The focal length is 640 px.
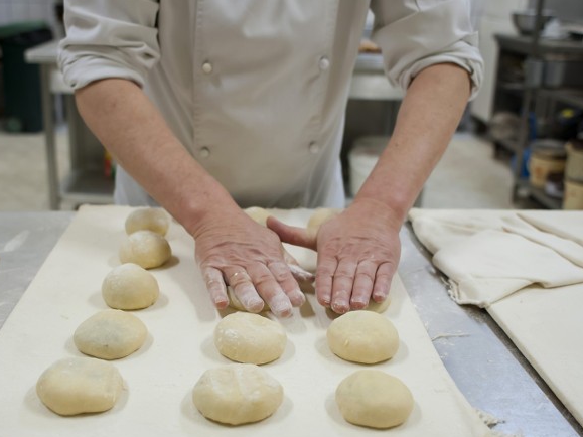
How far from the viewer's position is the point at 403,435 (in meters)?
0.82

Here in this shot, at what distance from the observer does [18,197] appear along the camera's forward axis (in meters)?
4.01

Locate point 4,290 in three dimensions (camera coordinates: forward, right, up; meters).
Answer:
(1.16, -0.54, -0.13)

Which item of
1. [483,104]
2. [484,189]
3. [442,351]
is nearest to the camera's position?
[442,351]

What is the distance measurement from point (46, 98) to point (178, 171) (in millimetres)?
2039

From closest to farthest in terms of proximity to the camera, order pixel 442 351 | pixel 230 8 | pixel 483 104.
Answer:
pixel 442 351, pixel 230 8, pixel 483 104

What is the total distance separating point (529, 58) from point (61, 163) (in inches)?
131

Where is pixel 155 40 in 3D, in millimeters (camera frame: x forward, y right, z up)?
(1402, -299, 391)

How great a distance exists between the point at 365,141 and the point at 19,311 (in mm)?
2586

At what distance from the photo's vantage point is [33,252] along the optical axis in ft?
4.36

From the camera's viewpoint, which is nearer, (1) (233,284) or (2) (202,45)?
(1) (233,284)

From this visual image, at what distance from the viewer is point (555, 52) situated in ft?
13.7

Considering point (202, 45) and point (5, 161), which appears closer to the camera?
point (202, 45)

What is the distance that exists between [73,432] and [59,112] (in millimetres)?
5751

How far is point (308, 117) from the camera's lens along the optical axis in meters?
1.50

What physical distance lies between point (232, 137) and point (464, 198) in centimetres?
312

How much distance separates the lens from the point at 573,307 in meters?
1.16

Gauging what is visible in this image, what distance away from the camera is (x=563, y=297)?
1195 millimetres

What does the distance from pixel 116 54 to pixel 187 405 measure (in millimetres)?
787

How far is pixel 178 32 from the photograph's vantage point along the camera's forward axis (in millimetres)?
1424

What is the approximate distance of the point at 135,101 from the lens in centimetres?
129

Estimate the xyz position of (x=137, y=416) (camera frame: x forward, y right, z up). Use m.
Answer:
(0.81, -0.20, -0.26)

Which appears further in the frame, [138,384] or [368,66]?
[368,66]
